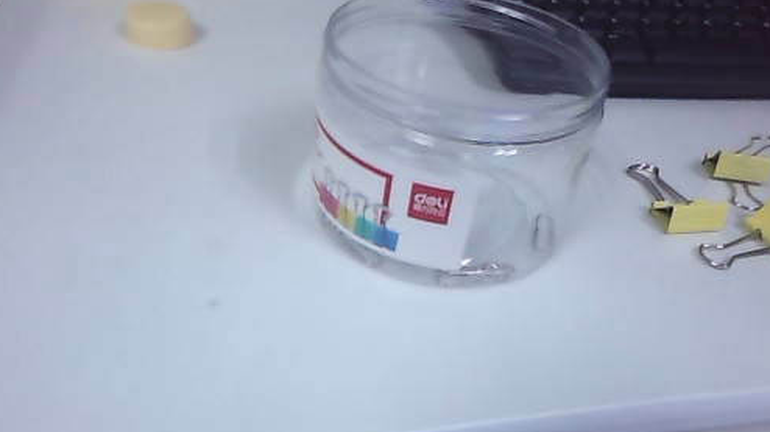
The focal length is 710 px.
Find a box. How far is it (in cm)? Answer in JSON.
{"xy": [459, 136], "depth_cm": 21.2}
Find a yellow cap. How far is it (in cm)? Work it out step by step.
Position in the image: (158, 24)
Endpoints: (125, 25), (192, 25)
Size in pixels = 192 - 125 = 67 px
True size ≈ 3.3 cm
Depth = focal length · true size / size in pixels = 710 · 3.3 / 67 = 35.0 cm
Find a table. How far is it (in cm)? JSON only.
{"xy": [102, 309], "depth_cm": 22.1}
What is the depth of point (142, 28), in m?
0.355
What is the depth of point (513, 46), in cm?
27.0
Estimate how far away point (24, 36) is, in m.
0.351
